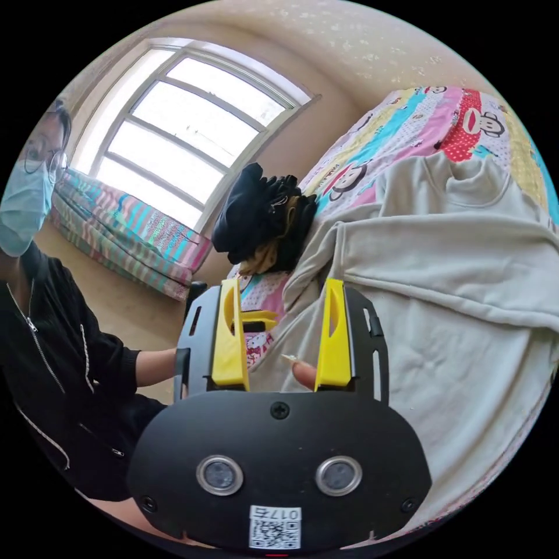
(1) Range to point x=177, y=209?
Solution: 1244 mm.
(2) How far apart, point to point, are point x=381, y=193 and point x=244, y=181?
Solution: 375 mm.
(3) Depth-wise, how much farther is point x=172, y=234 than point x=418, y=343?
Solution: 907 mm.
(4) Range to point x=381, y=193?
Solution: 288 mm.
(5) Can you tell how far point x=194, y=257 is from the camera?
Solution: 1204 mm.
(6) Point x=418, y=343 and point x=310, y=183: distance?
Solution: 743 mm.
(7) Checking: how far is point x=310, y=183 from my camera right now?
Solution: 664 mm.
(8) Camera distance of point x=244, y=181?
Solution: 427 mm.
